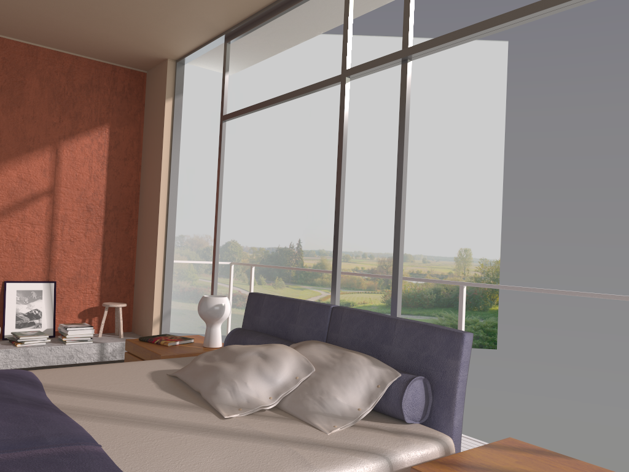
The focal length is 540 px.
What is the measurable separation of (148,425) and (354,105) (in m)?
21.6

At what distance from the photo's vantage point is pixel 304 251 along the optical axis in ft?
73.7

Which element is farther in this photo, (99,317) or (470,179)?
(470,179)

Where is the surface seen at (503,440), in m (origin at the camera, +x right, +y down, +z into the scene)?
(0.71, 0.76, 2.04)

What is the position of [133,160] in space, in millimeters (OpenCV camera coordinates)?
(-1987, -827, 5984)

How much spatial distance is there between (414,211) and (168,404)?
20744 millimetres

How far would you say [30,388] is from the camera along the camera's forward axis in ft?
7.78

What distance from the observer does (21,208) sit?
17.4ft

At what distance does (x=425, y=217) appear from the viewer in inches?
881

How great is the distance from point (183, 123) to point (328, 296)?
370 inches

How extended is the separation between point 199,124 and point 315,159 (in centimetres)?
504

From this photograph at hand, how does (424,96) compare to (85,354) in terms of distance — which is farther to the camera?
(424,96)

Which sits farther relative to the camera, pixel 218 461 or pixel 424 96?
pixel 424 96

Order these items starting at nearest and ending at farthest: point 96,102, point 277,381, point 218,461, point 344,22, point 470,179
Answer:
point 218,461 → point 277,381 → point 344,22 → point 96,102 → point 470,179

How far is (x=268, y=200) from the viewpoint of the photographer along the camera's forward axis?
74.0 feet

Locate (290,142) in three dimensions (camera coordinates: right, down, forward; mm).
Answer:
(-982, -3889, 22616)

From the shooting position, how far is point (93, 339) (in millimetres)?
5392

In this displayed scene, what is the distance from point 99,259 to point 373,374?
433cm

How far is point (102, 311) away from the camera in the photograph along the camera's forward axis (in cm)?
578

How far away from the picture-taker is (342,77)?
354 centimetres

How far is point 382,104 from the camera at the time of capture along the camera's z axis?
2257 centimetres

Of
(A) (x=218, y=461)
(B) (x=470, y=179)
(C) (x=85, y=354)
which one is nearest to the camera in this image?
(A) (x=218, y=461)

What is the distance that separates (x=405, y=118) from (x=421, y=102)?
2036cm
